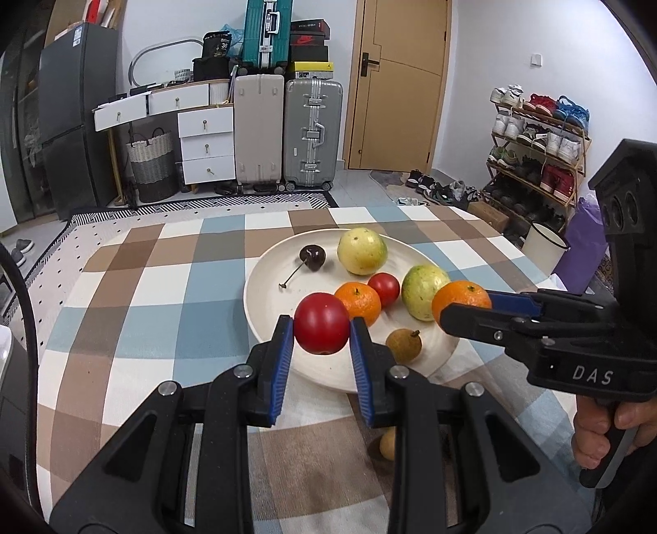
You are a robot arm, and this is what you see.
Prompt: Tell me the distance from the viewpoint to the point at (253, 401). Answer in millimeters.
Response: Approx. 68 millimeters

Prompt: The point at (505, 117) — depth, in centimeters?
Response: Approx. 118.0 centimeters

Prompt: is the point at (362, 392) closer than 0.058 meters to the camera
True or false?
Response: False

